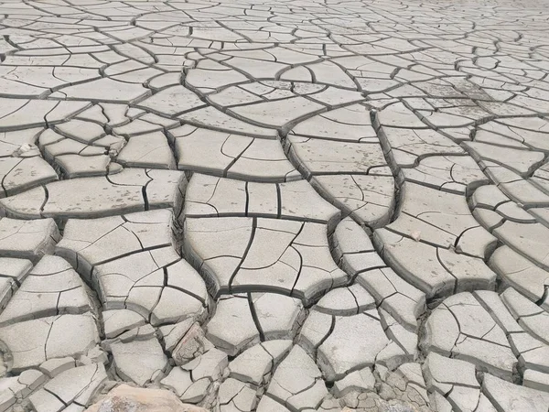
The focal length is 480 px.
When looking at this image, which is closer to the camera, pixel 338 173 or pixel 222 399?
pixel 222 399

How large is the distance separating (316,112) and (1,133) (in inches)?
75.0

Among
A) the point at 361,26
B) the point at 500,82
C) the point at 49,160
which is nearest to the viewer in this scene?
the point at 49,160

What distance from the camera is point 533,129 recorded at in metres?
3.30

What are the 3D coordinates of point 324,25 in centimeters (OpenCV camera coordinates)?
(59, -215, 569)

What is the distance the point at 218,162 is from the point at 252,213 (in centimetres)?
50

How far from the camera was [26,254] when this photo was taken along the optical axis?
182cm

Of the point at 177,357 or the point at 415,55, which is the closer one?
the point at 177,357

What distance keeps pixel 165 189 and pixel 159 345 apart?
940mm

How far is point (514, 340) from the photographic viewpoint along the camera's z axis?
1.64 m

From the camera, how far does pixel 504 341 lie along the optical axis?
1.62 meters

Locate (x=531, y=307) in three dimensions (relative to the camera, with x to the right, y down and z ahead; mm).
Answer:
(957, 377, 1784)

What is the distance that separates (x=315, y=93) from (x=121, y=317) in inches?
95.0

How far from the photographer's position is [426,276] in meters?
1.87

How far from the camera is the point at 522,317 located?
1737 millimetres

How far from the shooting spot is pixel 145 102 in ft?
10.5

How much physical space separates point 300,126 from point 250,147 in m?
0.46

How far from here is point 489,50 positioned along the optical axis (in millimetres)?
5180

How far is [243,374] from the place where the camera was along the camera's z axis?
1.45 m

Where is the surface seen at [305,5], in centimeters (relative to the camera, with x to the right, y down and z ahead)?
(45, -292, 696)

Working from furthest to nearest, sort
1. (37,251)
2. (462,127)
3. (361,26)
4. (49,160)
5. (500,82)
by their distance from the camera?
(361,26), (500,82), (462,127), (49,160), (37,251)

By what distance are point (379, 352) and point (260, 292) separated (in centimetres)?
47

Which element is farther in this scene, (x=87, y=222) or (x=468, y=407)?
(x=87, y=222)
